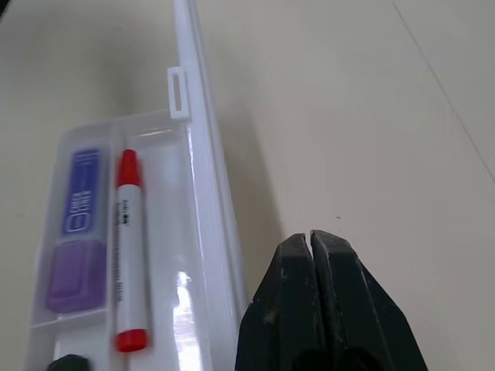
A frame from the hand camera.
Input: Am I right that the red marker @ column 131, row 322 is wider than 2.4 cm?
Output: No
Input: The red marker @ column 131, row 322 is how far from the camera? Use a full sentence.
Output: Relative to the camera, the red marker @ column 131, row 322 sits at a depth of 16.9 cm.
